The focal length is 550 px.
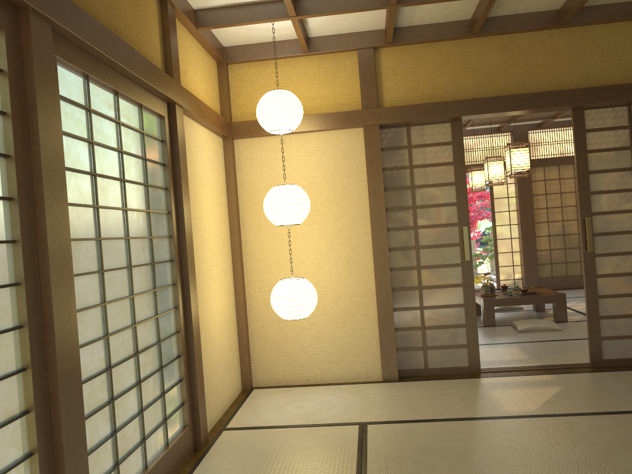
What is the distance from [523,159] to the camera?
610cm

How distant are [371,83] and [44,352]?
357cm

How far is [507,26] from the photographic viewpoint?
15.1 ft

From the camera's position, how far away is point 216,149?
15.1 feet

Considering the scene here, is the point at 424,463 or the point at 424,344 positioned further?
the point at 424,344

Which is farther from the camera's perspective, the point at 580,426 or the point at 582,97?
the point at 582,97

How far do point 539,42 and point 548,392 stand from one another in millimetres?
2869

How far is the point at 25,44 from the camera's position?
2.00 metres

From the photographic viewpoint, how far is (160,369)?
3.10 m

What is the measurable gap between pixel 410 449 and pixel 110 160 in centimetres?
234

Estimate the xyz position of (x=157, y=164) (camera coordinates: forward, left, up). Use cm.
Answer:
(332, 96, 44)

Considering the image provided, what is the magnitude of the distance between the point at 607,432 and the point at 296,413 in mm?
2053

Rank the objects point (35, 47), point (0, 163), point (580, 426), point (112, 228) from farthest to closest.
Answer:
1. point (580, 426)
2. point (112, 228)
3. point (35, 47)
4. point (0, 163)

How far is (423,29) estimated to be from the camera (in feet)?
15.3

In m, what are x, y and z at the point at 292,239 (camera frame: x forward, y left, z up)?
(4.87, 0.21, -0.02)

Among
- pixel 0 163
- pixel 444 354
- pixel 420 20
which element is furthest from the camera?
pixel 444 354

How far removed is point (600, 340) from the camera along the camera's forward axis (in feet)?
15.5

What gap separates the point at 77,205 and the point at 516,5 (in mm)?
3760

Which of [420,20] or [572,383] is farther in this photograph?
[420,20]

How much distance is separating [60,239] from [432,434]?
2.52 meters

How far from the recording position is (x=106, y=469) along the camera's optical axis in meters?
2.44

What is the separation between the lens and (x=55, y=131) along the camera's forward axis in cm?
211

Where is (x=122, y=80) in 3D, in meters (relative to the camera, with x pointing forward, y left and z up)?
(2.84, 1.00, 0.81)
